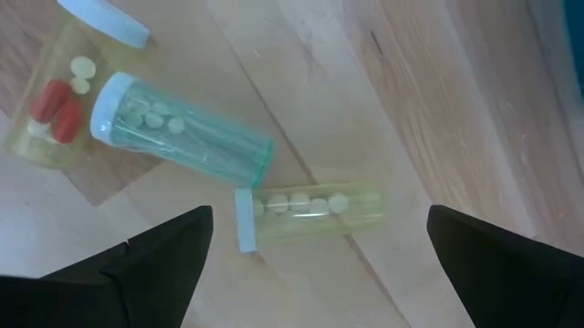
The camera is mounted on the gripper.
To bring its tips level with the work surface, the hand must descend 3.3cm.
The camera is 13.1cm above the work surface.
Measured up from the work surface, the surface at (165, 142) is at 1.7cm.
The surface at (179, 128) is 1.5cm above the work surface.
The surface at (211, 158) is 1.6cm above the work surface.
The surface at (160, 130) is 1.7cm above the work surface.
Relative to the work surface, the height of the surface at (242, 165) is 1.7cm.
